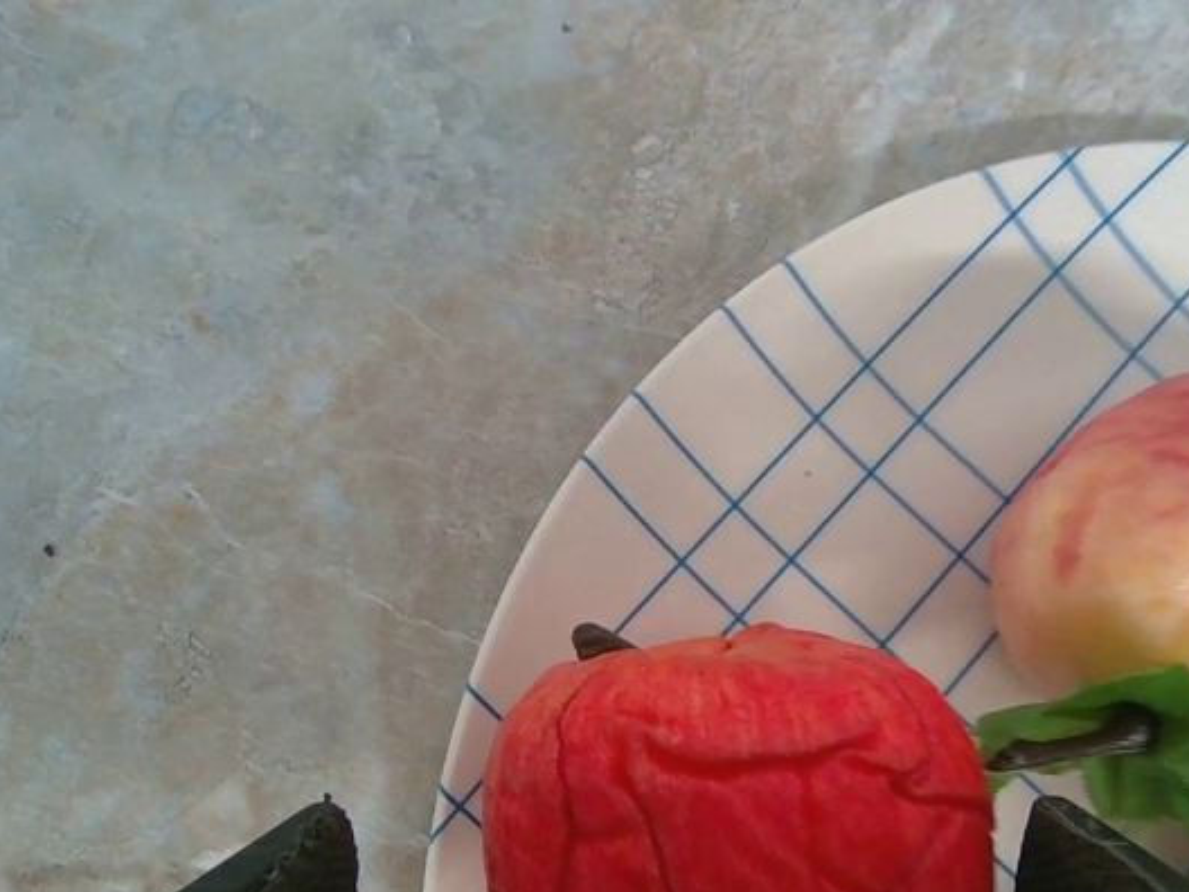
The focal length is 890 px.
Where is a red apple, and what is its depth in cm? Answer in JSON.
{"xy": [735, 868], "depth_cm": 7.8}
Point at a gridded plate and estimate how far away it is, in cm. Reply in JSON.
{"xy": [859, 429], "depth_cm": 14.3}
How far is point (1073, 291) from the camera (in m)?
0.149
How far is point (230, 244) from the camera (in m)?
0.144
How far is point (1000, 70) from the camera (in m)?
0.162
